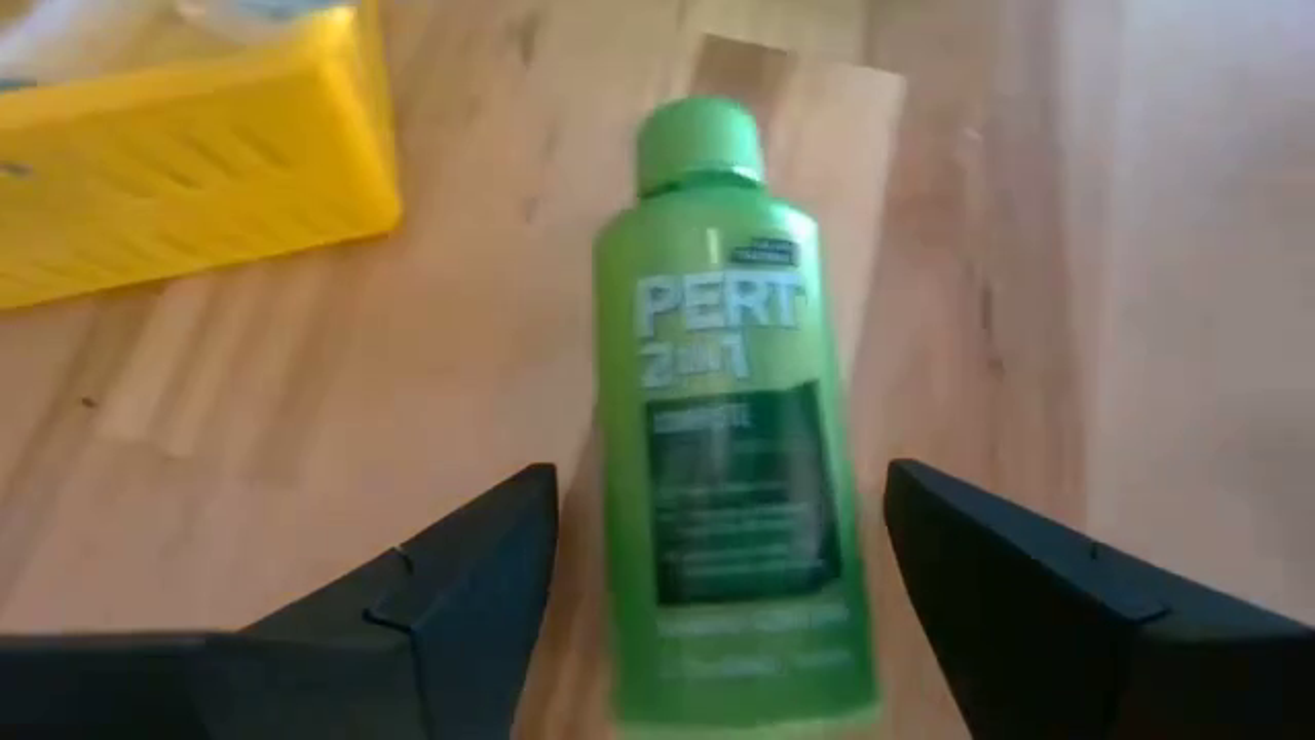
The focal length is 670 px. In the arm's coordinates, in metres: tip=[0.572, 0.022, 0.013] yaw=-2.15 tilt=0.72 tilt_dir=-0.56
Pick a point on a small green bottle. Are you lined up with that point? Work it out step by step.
Small green bottle: pixel (732, 412)
Spot straight below the gripper: (733, 482)
Gap right in the image: about -0.002 m
Gap up in the image: about 0.005 m
Image right, in the arm's axes = (cos(yaw), sin(yaw)) = (cos(-2.15), sin(-2.15)) = (-0.547, -0.837)
Image up, in the arm's axes = (-sin(yaw), cos(yaw)) = (0.837, -0.547)
Move = gap right * image right + gap up * image up = -0.002 * (-0.547, -0.837) + 0.005 * (0.837, -0.547) = (0.005, -0.001) m
Goal = tip + move = (0.572, 0.022) + (0.005, -0.001) = (0.577, 0.021) m
Distance to move = sqrt(0.005^2 + (-0.001)^2) = 0.005 m
Lined up (within 0.02 m)? 0.005 < 0.02, so yes
